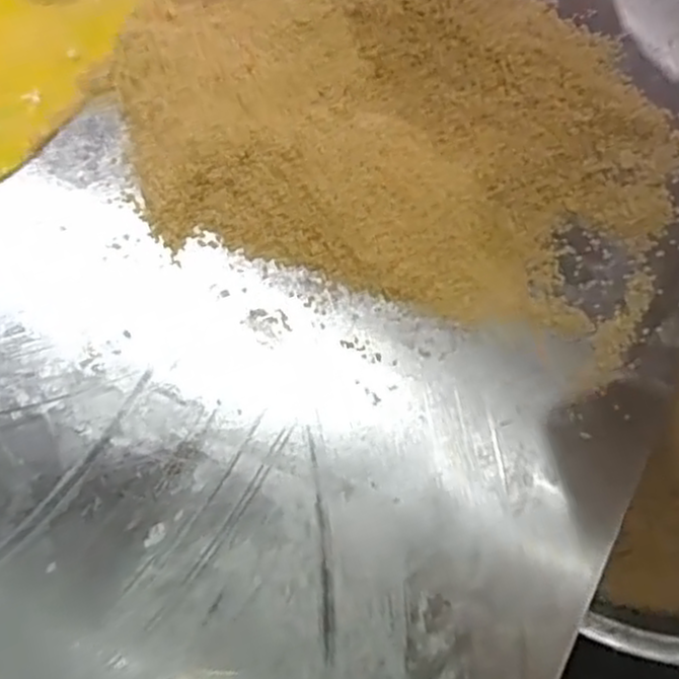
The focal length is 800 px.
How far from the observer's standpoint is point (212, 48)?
16.34 inches

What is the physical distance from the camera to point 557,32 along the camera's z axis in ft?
1.41

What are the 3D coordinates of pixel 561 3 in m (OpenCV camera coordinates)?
(0.126, -0.190, 0.433)

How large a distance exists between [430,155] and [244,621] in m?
0.26

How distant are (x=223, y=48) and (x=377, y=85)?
0.277 feet

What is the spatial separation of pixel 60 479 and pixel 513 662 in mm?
245

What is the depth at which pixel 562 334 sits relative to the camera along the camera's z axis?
1.371ft

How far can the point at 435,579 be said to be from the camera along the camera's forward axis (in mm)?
410

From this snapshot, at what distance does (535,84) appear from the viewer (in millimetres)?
422

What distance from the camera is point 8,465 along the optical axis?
42.6 cm

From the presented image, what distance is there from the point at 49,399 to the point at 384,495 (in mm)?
182

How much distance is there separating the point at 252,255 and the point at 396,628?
0.20 m

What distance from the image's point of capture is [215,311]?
42.7cm

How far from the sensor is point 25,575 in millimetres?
420

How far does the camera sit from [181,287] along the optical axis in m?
0.43

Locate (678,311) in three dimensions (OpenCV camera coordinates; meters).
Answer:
(0.178, -0.015, 0.414)

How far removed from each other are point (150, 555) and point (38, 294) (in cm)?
15.0

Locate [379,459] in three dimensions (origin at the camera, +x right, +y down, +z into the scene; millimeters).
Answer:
(21, 61, 417)
